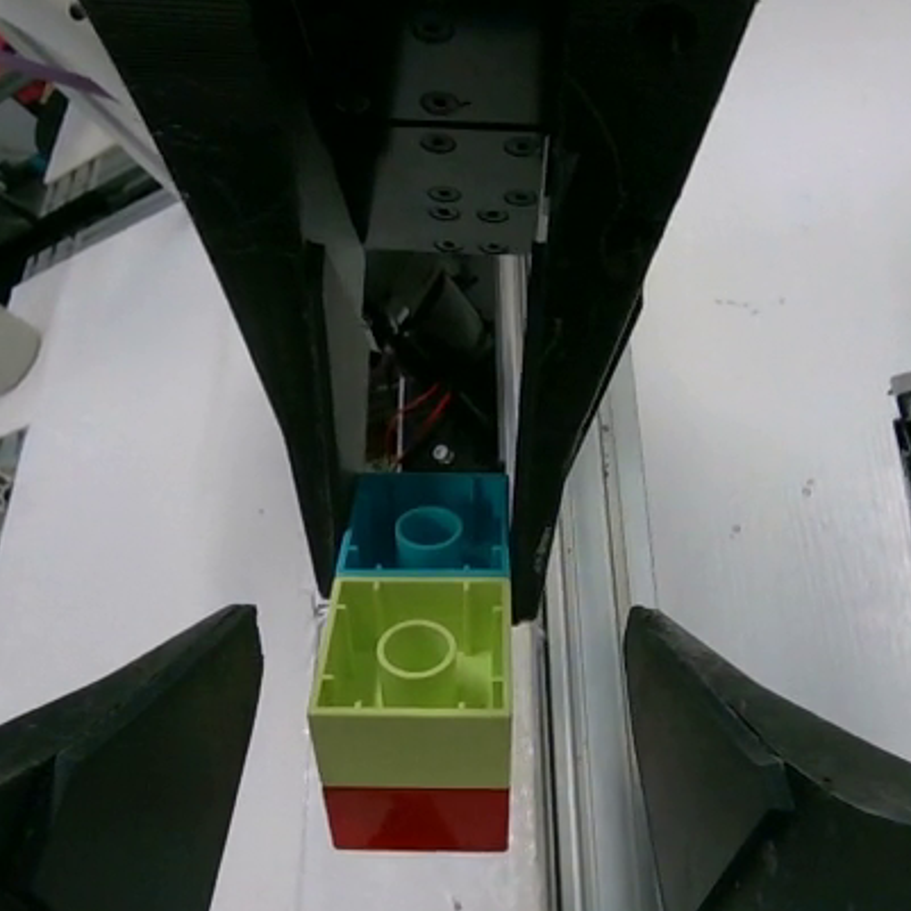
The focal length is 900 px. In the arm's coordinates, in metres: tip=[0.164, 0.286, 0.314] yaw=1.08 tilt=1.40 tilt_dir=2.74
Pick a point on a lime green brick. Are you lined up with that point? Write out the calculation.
Lime green brick: at (425, 728)
Where the gripper would land if lowered vertically: (447, 631)
Error right in the image ≈ -0.001 m
Error up in the image ≈ -0.017 m
Image right, in the arm's axes = (cos(yaw), sin(yaw)) = (cos(1.08), sin(1.08)) = (0.471, 0.882)
Image up, in the arm's axes = (-sin(yaw), cos(yaw)) = (-0.882, 0.471)
Move = error right × image right + error up × image up = -0.001 × (0.471, 0.882) + (-0.017) × (-0.882, 0.471) = (0.015, -0.009) m
Target = tip + move = (0.164, 0.286) + (0.015, -0.009) = (0.179, 0.277) m
Distance to move = √(0.015² + (-0.009)²) = 0.017 m
Lined up (within 0.02 m)? 0.017 < 0.02, so yes
